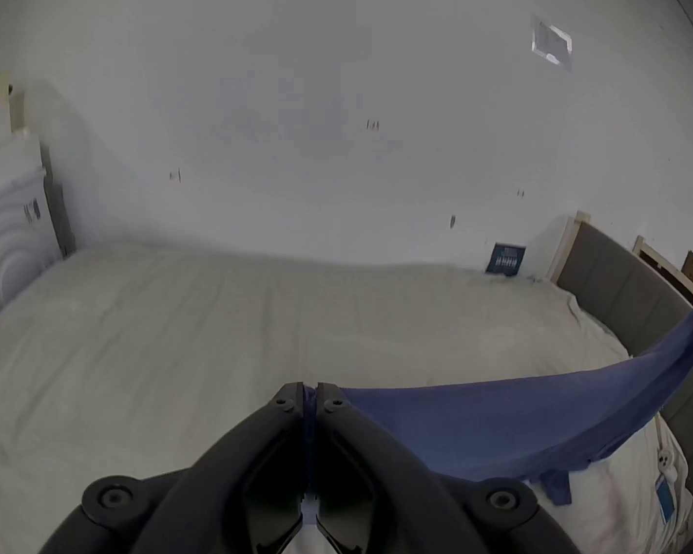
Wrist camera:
Is it the case that the surface at [367, 370] is closer to the camera than the surface at [93, 205]? Reply YES or NO. YES.
What distance is there between the surface at [120, 176] and the surface at [199, 441]? I need it in inches. A rough figure will do. 38
Ranking the surface at [120, 176] and the surface at [199, 441] by distance from the camera, which comes out farther? surface at [120, 176]
Checking: how far is the surface at [178, 239] from my camera right now? I need it in inches. A rough figure will do. 35
